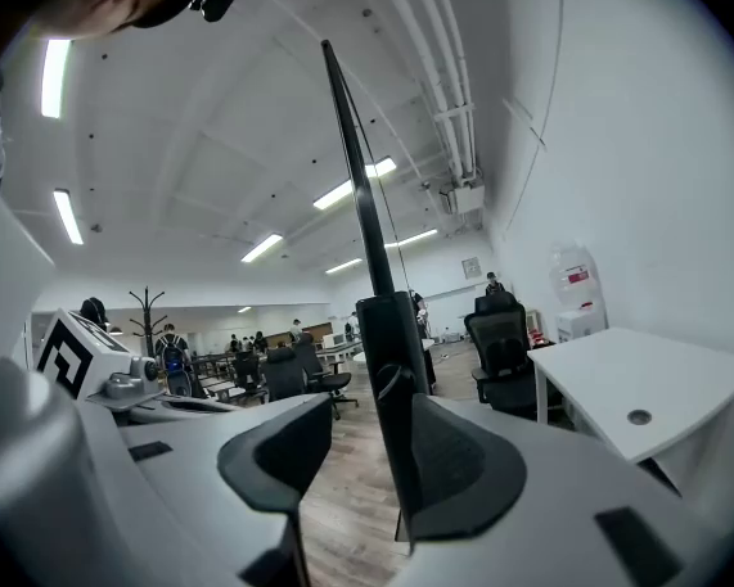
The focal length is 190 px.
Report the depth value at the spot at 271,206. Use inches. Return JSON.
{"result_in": 133.0}
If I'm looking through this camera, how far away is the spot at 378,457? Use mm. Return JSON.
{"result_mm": 1414}
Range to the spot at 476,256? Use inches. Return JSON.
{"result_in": 185.4}
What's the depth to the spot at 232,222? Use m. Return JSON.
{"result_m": 3.474}
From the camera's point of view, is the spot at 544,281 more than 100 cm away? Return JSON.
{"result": true}
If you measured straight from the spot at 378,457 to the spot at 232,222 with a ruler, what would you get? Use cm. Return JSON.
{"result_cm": 462.6}
